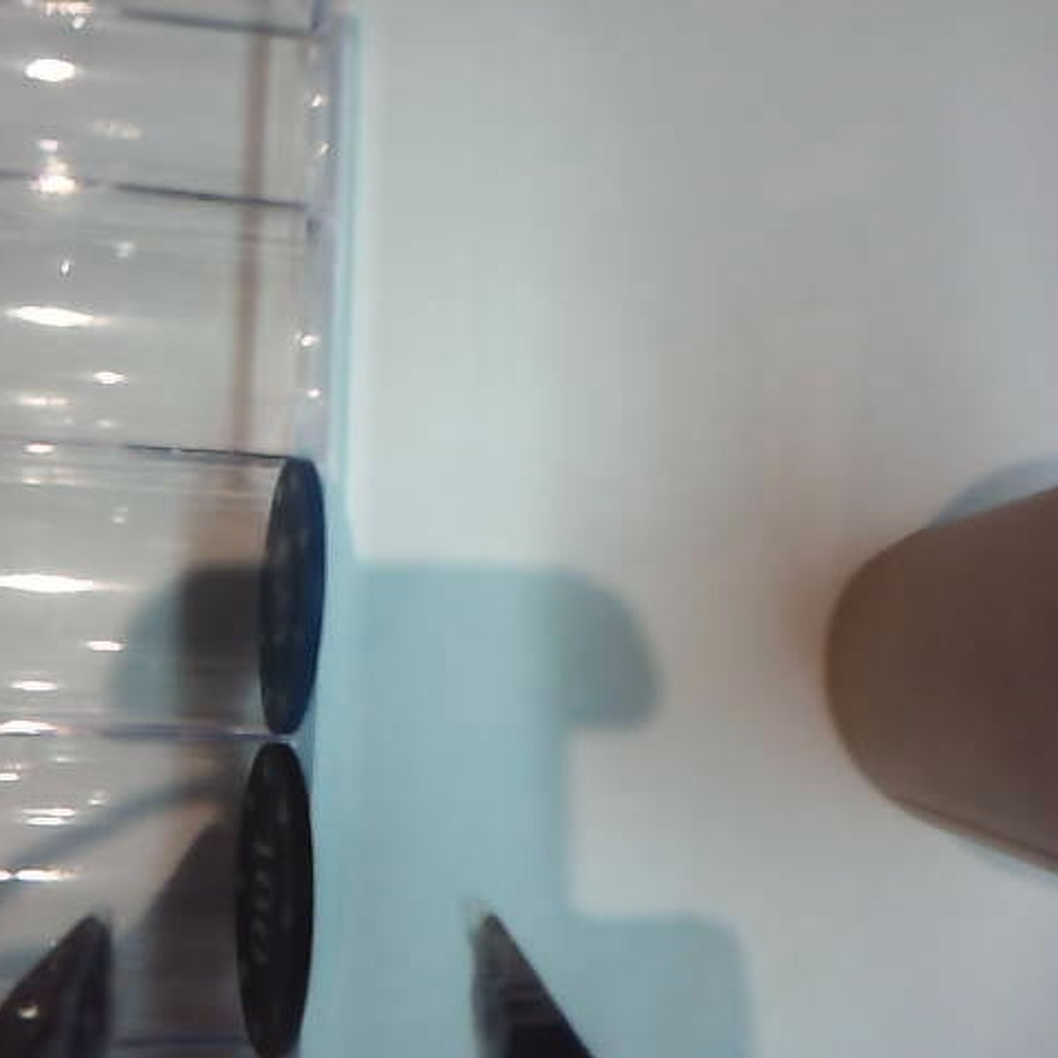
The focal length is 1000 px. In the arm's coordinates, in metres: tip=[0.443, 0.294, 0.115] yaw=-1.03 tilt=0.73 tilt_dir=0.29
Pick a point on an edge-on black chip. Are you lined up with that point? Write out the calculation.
Edge-on black chip: pixel (272, 882)
Going straight down, the gripper lands at: (266, 861)
Error right in the picture ≈ 0.002 m
Error up in the picture ≈ -0.003 m
Picture right, in the arm's axes = (cos(yaw), sin(yaw)) = (cos(-1.03), sin(-1.03)) = (0.515, -0.857)
Picture up, in the arm's axes = (-sin(yaw), cos(yaw)) = (0.857, 0.515)
Move = error right × picture right + error up × picture up = 0.002 × (0.515, -0.857) + (-0.003) × (0.857, 0.515) = (-0.002, -0.003) m
New position = tip + move = (0.443, 0.294) + (-0.002, -0.003) = (0.441, 0.291) m
Length of the move = √((-0.002)² + (-0.003)²) = 0.004 m
Lined up (within 0.02 m)? 0.004 < 0.02, so yes
